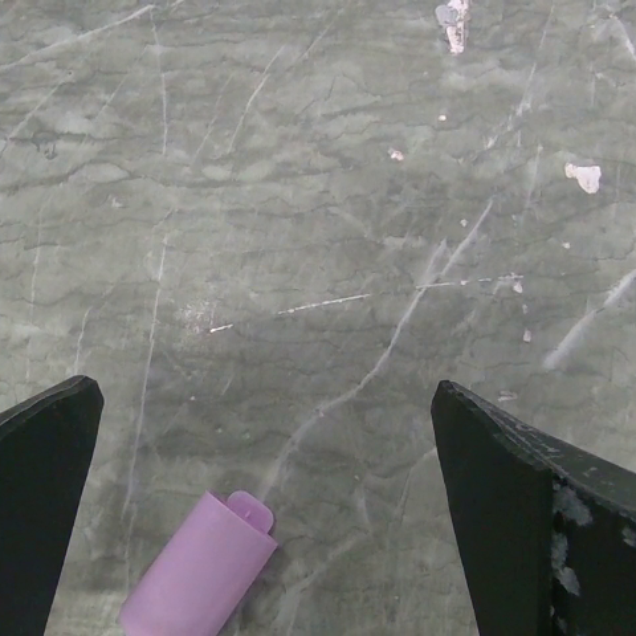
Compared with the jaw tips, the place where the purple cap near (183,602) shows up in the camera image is lower.
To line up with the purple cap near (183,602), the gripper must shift left.
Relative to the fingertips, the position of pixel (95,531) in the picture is lower.
